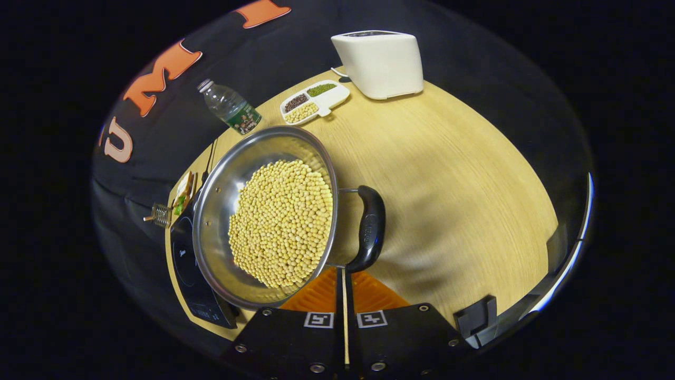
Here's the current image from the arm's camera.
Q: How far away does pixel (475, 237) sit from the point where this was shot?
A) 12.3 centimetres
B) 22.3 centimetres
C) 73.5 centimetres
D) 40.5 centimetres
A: A
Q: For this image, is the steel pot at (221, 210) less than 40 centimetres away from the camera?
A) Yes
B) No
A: A
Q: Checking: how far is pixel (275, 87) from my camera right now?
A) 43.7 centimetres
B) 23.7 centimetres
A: A
